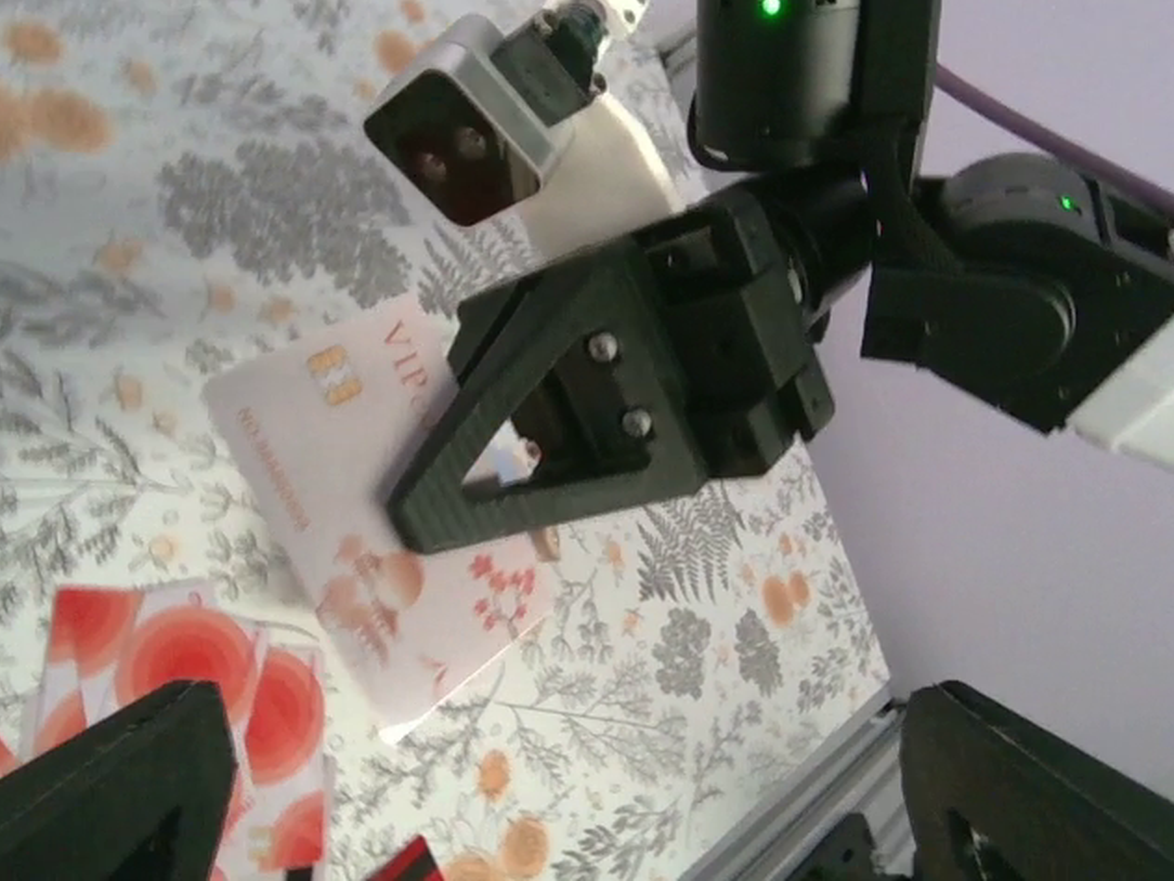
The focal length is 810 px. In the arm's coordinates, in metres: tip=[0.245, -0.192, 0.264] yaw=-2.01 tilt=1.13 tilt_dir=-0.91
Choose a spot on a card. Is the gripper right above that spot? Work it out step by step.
Card: at (322, 407)
Where the gripper would land: (23, 816)
Offset right in the image ≈ -0.004 m
Offset up in the image ≈ 0.072 m
Image right, in the arm's axes = (cos(yaw), sin(yaw)) = (cos(-2.01), sin(-2.01)) = (-0.425, -0.905)
Image up, in the arm's axes = (-sin(yaw), cos(yaw)) = (0.905, -0.425)
Move = offset right × image right + offset up × image up = -0.004 × (-0.425, -0.905) + 0.072 × (0.905, -0.425) = (0.067, -0.027) m
Goal = tip + move = (0.245, -0.192) + (0.067, -0.027) = (0.312, -0.219) m
Length of the move = √(0.067² + (-0.027)²) = 0.072 m
Lined up (within 0.02 m)? 0.072 ≥ 0.02, so no
